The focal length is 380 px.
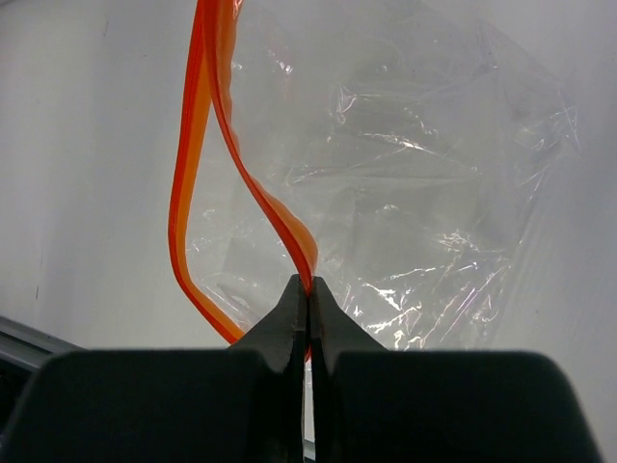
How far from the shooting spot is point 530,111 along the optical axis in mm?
261

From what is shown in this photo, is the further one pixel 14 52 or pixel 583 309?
pixel 14 52

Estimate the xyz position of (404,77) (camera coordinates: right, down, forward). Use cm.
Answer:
(6.8, -11.7, 27.8)

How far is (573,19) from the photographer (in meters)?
0.248

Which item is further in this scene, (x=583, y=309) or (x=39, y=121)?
(x=39, y=121)

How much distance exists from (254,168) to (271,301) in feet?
0.378

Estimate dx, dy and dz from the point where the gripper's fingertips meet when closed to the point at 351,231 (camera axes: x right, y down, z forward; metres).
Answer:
(0.033, -0.022, 0.155)

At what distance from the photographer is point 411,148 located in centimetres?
28.4

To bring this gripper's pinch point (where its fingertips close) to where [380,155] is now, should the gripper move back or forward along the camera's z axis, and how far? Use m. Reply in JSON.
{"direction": "forward", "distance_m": 0.141}

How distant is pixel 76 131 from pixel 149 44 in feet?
0.366

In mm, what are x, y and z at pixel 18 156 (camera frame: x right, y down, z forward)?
(-298, -80, 379)

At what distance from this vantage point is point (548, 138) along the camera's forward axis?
260 mm

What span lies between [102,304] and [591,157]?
0.438 metres

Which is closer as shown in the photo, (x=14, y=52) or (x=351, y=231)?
(x=351, y=231)

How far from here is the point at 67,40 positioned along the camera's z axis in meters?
0.347

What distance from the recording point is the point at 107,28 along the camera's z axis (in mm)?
335

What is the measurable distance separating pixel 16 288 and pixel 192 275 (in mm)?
219

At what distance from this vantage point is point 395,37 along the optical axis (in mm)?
276

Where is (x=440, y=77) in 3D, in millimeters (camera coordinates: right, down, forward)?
(93, -115, 272)

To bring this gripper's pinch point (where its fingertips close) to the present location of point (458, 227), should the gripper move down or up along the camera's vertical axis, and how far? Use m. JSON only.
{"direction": "up", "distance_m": 0.026}

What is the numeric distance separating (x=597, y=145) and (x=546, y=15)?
0.094 meters

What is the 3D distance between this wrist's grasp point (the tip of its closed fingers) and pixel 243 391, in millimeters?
116

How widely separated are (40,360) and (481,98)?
50.0 centimetres

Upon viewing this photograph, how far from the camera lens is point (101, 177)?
1.171 feet

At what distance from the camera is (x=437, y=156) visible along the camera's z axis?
0.918 feet
